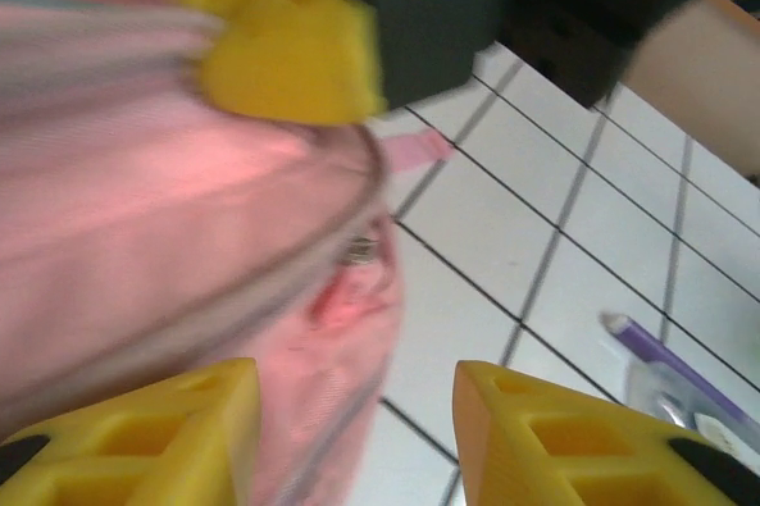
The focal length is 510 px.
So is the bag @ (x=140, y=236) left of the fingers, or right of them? left
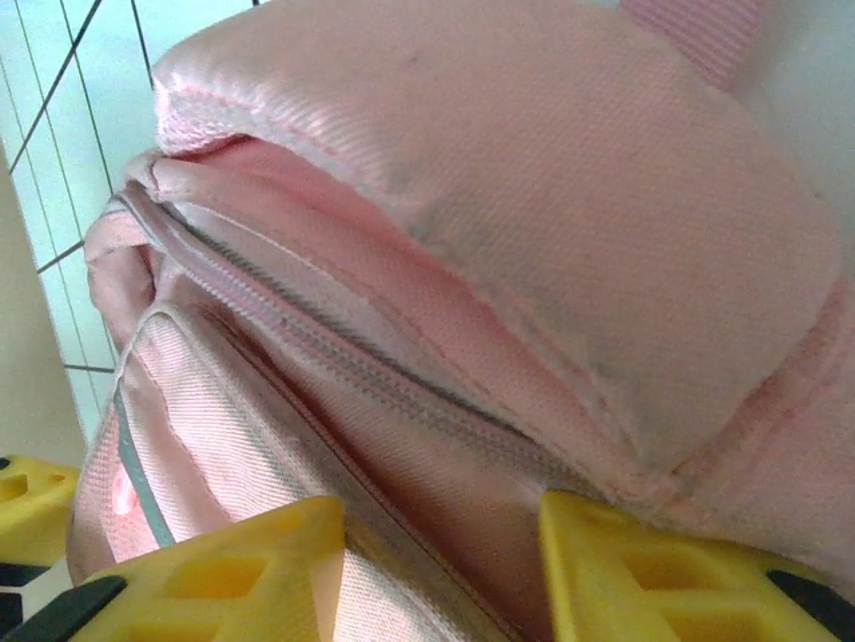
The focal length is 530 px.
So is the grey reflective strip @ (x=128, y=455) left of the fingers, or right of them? left
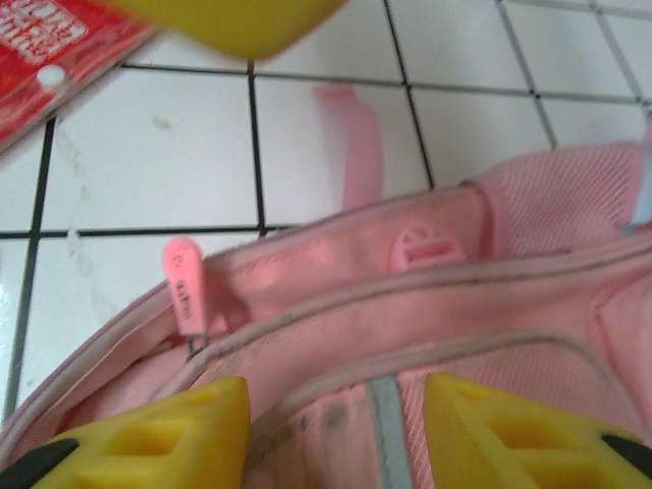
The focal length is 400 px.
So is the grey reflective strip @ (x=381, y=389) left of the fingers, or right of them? right
